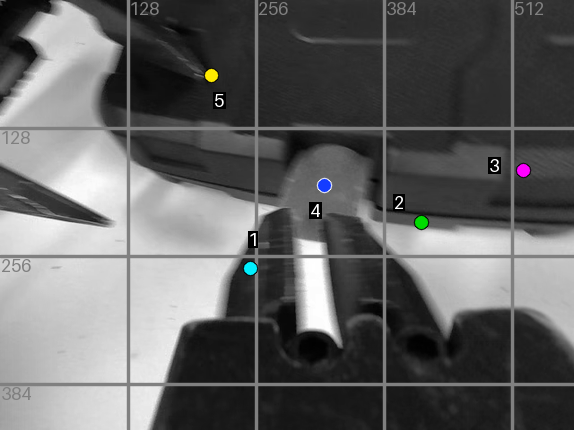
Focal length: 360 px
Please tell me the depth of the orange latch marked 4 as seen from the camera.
13.2 cm
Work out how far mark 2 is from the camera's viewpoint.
16.2 cm
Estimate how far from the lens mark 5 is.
15.4 cm
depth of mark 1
7.8 cm
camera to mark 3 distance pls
12.2 cm
